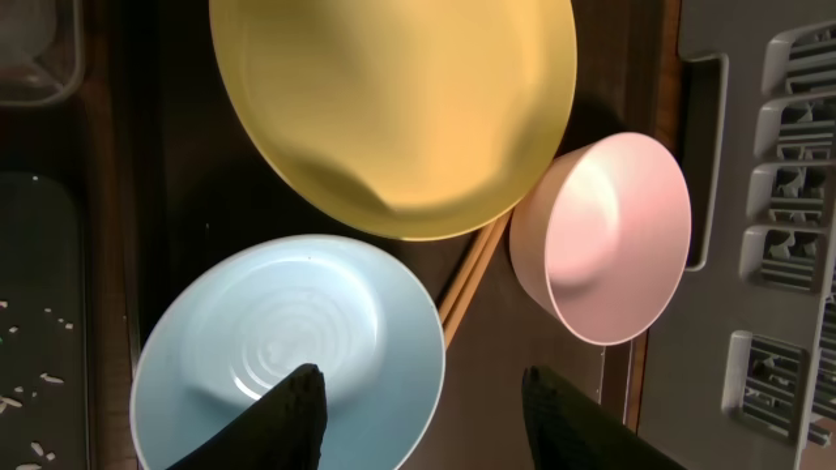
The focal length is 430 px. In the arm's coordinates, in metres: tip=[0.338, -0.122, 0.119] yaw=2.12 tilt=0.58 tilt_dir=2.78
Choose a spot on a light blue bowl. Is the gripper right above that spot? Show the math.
Light blue bowl: at (311, 299)
Where the gripper would land: (302, 280)
Error right in the image ≈ 0.004 m
Error up in the image ≈ -0.011 m
Image right, in the arm's axes = (cos(yaw), sin(yaw)) = (cos(2.12), sin(2.12)) = (-0.522, 0.853)
Image up, in the arm's axes = (-sin(yaw), cos(yaw)) = (-0.853, -0.522)
Move = error right × image right + error up × image up = 0.004 × (-0.522, 0.853) + (-0.011) × (-0.853, -0.522) = (0.007, 0.009) m
New position = tip + move = (0.338, -0.122) + (0.007, 0.009) = (0.345, -0.113) m
Length of the move = √(0.007² + 0.009²) = 0.011 m
Lined up (within 0.02 m)? 0.011 < 0.02, so yes
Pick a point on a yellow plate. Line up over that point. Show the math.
Yellow plate: at (401, 95)
Where the gripper would land: (302, 280)
Error right in the image ≈ 0.050 m
Error up in the image ≈ 0.090 m
Image right, in the arm's axes = (cos(yaw), sin(yaw)) = (cos(2.12), sin(2.12)) = (-0.522, 0.853)
Image up, in the arm's axes = (-sin(yaw), cos(yaw)) = (-0.853, -0.522)
Move = error right × image right + error up × image up = 0.050 × (-0.522, 0.853) + 0.090 × (-0.853, -0.522) = (-0.103, -0.004) m
New position = tip + move = (0.338, -0.122) + (-0.103, -0.004) = (0.235, -0.126) m
Length of the move = √((-0.103)² + (-0.004)²) = 0.103 m
Lined up already (within 0.02 m)? 0.103 ≥ 0.02, so no
